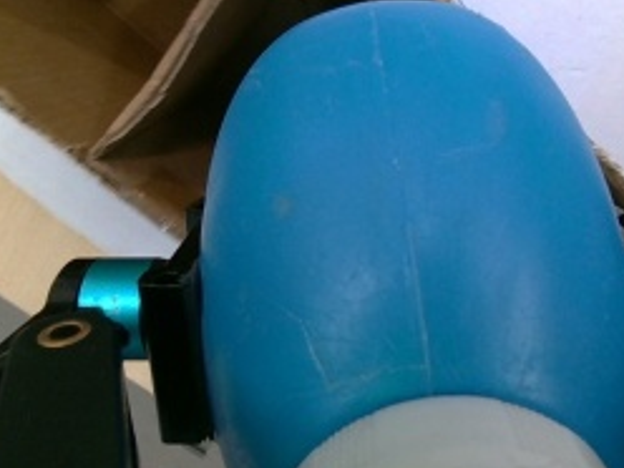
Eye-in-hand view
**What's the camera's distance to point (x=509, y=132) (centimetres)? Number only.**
7.2

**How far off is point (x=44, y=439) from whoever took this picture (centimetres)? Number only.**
5.9

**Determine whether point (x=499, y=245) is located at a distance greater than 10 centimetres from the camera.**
No

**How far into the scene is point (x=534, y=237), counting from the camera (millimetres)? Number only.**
67

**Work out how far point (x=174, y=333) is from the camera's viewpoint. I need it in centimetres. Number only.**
8.2

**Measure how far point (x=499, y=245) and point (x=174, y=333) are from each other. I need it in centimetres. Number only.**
4.8

